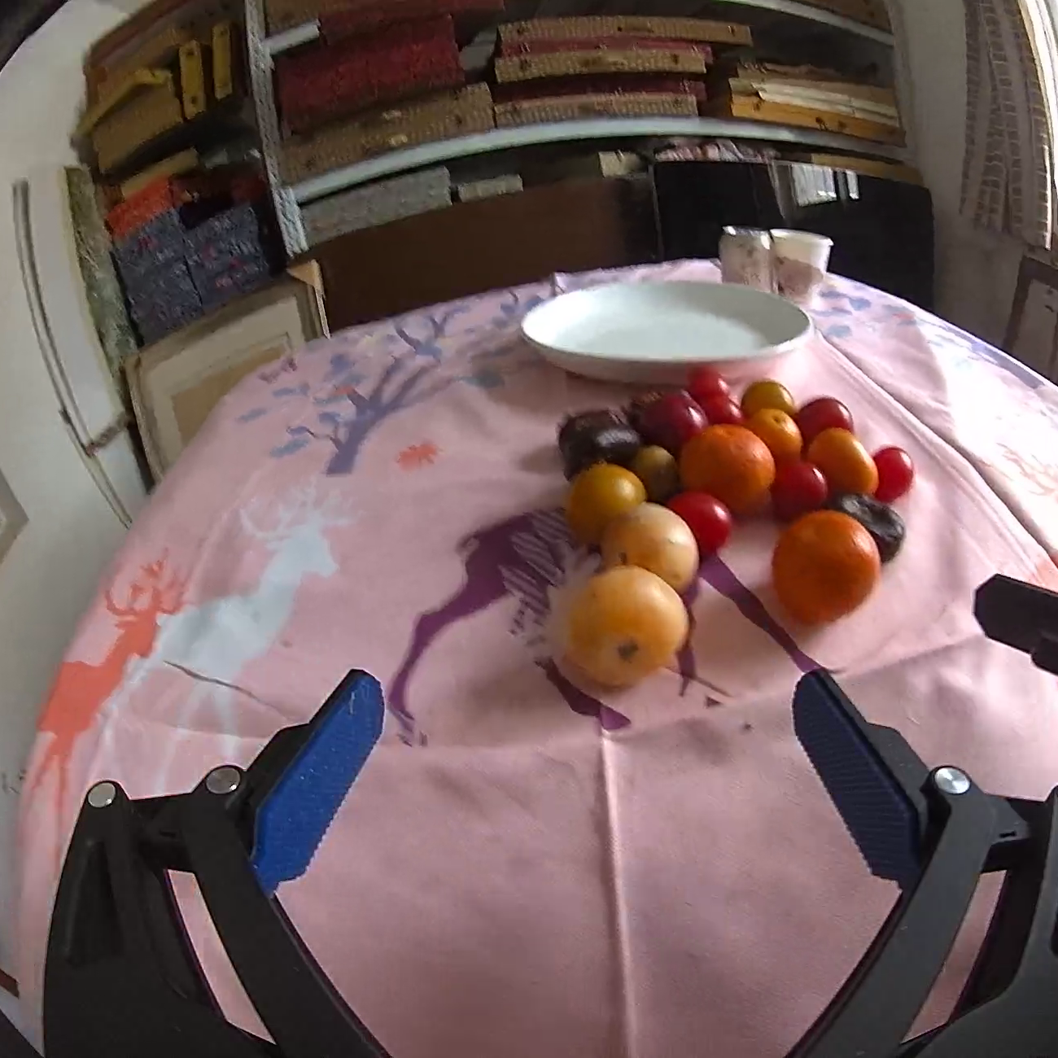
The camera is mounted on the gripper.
<question>From where the camera stands, is the tan round fruit located at x=627, y=622 or the pink deer-print cloth closer?</question>
<answer>That would be the pink deer-print cloth.</answer>
<question>Who's farther from the camera here, the white plate or the yellow fruit located at x=605, y=490?</question>
<answer>The white plate, by depth.</answer>
<question>how far away is the dark fruit located at x=872, y=512 from the camera in this shot</question>
<answer>8.2 in, roughly.</answer>
